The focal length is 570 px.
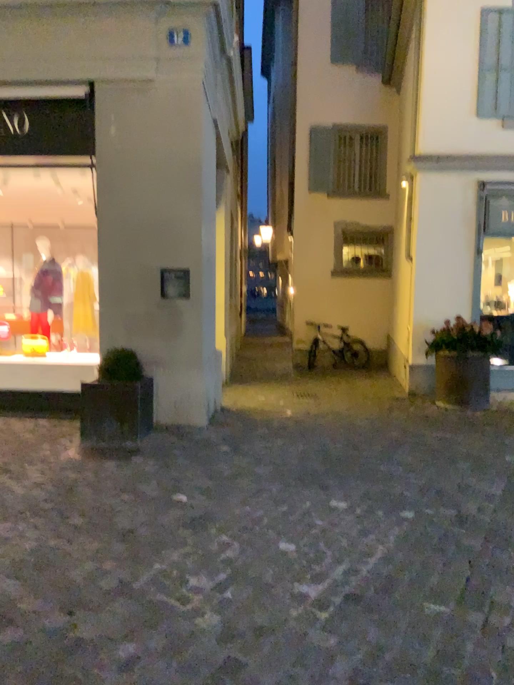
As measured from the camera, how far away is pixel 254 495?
3590 mm

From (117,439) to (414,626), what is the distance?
316 centimetres

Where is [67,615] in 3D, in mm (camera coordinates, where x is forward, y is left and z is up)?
(2197, 728, -1081)

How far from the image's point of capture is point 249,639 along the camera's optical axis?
2.04 meters

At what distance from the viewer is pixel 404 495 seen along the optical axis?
3.67 metres

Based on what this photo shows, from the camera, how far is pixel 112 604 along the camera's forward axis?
7.43 ft

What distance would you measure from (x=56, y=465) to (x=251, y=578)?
214cm

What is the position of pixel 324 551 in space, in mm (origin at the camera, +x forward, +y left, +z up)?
(2766, -330, -1049)

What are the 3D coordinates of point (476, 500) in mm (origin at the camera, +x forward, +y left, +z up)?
(3594, -1390, -1043)

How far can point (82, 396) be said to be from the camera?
4984 millimetres

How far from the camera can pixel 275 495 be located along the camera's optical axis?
3.60m

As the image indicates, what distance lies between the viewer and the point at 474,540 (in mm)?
2971

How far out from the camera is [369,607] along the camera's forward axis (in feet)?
7.43

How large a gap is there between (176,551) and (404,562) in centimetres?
108

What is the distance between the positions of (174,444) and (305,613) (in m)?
2.71

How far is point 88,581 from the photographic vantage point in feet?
8.08
